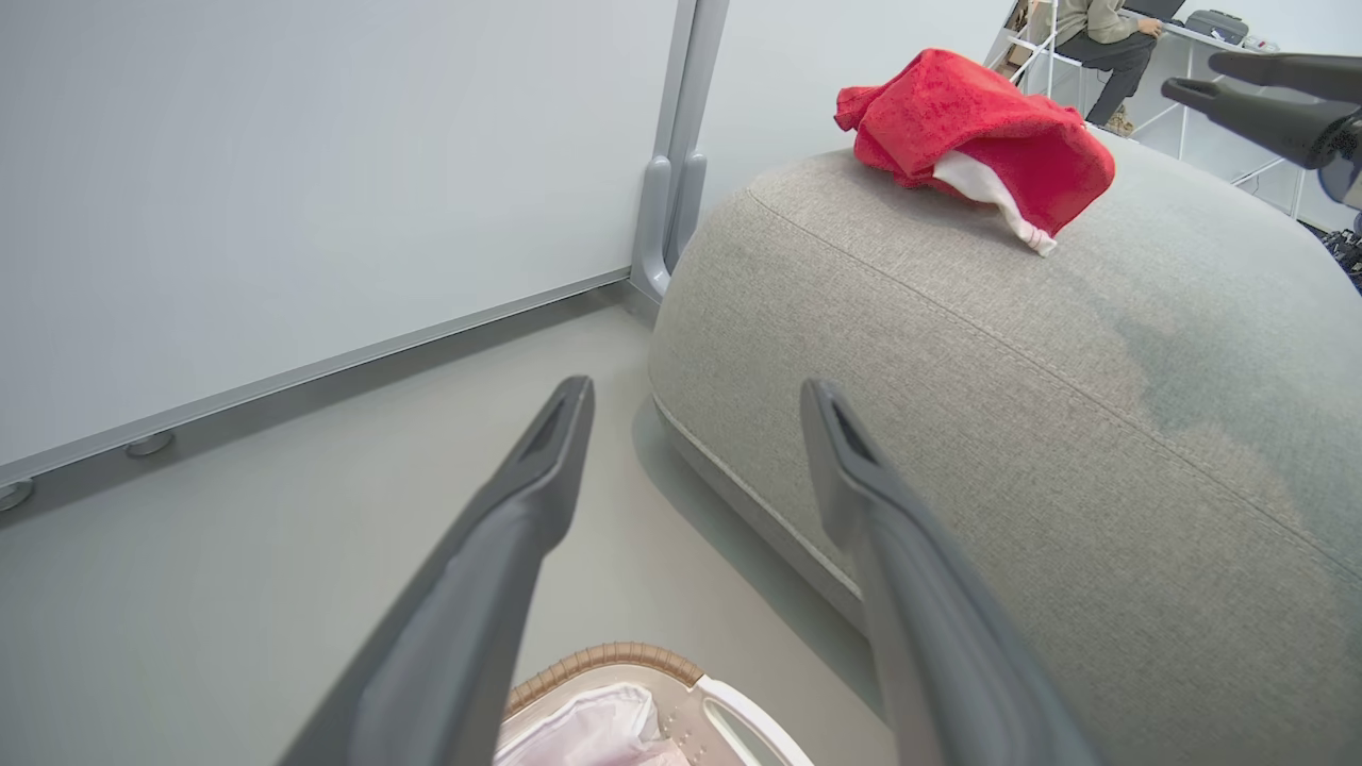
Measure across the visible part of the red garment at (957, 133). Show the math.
Actual size ≈ 19.1 cm
Edge pixels: (860, 87), (1095, 198)
Size in pixels = √((1095 − 860)² + (198 − 87)²) = 260 px
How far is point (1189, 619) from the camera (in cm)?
24.8
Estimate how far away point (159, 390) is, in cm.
41.0
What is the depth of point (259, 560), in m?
0.417
